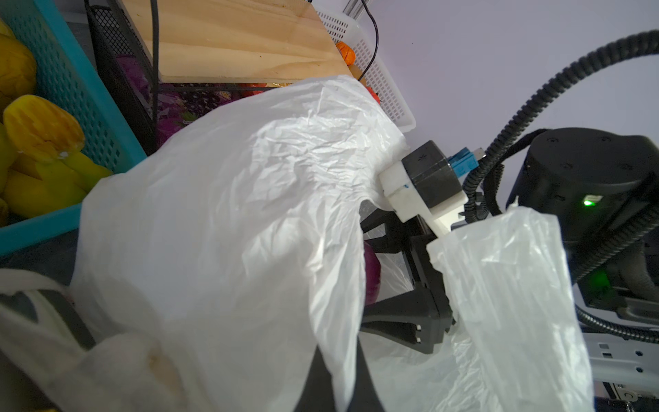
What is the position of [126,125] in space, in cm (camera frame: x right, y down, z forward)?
(-20.0, -6.9, 22.3)

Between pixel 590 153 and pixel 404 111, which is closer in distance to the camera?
pixel 590 153

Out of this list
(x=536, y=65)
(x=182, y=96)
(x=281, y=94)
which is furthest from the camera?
(x=536, y=65)

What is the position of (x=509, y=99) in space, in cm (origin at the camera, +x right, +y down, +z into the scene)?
(40.7, -22.4, 53.3)

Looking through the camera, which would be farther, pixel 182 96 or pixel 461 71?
pixel 461 71

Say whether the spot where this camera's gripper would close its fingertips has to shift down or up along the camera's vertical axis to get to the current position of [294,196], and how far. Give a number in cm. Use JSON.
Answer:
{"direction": "up", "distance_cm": 5.4}

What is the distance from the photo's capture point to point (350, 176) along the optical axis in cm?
14.2

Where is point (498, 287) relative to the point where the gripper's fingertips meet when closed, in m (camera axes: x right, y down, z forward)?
(0.079, -0.013, 0.016)

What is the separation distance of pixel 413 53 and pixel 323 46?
0.368 meters

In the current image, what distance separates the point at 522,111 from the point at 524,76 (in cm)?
54.7

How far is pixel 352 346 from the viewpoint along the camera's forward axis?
0.075 meters

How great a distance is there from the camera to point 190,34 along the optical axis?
0.228 m

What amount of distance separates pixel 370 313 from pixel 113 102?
0.982 feet

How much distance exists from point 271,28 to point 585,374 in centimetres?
40.1

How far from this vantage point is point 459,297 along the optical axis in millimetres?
116

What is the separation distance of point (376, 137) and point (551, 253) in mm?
108

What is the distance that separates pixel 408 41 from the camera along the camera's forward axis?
62.1 cm

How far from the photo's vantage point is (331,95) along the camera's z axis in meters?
0.154

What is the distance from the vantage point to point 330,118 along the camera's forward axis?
14.6cm

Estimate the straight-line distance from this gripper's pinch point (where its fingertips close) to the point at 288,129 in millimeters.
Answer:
95

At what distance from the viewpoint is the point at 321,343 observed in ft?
0.253

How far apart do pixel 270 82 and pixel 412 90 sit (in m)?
0.507

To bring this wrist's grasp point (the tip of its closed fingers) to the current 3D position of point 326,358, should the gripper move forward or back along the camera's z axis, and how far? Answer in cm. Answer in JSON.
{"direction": "back", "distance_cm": 2.3}

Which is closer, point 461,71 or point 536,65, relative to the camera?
point 536,65

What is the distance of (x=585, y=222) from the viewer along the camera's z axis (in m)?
0.144

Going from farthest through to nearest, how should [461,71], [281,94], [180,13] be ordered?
[461,71] → [180,13] → [281,94]

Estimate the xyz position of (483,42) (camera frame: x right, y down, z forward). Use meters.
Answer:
(0.344, -0.346, 0.532)
